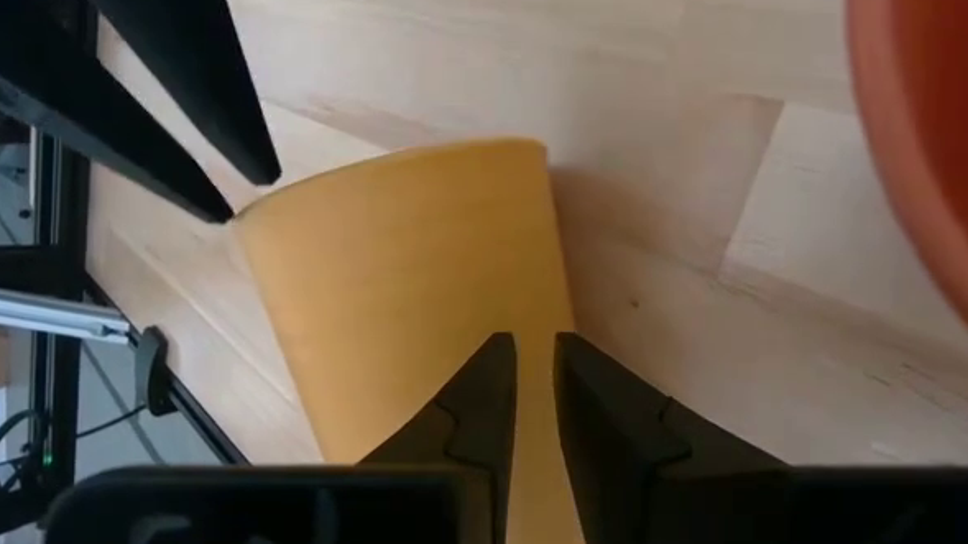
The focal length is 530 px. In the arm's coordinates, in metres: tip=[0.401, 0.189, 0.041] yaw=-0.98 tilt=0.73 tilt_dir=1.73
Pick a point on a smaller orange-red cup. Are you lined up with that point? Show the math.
Smaller orange-red cup: pixel (947, 143)
Where the gripper would land, going straight down: (645, 315)
Offset right in the image ≈ 0.064 m
Offset up in the image ≈ 0.041 m
Image right, in the arm's axes = (cos(yaw), sin(yaw)) = (cos(-0.98), sin(-0.98)) = (0.557, -0.830)
Image up, in the arm's axes = (-sin(yaw), cos(yaw)) = (0.830, 0.557)
Move = offset right × image right + offset up × image up = 0.064 × (0.557, -0.830) + 0.041 × (0.830, 0.557) = (0.070, -0.030) m
Goal = tip + move = (0.401, 0.189) + (0.070, -0.030) = (0.471, 0.159) m
Distance to move = √(0.070² + (-0.030)²) = 0.076 m
Lined up (within 0.02 m)? 0.076 ≥ 0.02, so no
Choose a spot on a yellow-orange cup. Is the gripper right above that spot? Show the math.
Yellow-orange cup: pixel (406, 275)
Where the gripper would land, going straight down: (645, 315)
Offset right in the image ≈ -0.024 m
Offset up in the image ≈ 0.015 m
Image right, in the arm's axes = (cos(yaw), sin(yaw)) = (cos(-0.98), sin(-0.98)) = (0.557, -0.830)
Image up, in the arm's axes = (-sin(yaw), cos(yaw)) = (0.830, 0.557)
Move = offset right × image right + offset up × image up = -0.024 × (0.557, -0.830) + 0.015 × (0.830, 0.557) = (-0.001, 0.028) m
Goal = tip + move = (0.401, 0.189) + (-0.001, 0.028) = (0.400, 0.217) m
Distance to move = √((-0.001)² + 0.028²) = 0.028 m
Lined up (within 0.02 m)? 0.028 ≥ 0.02, so no
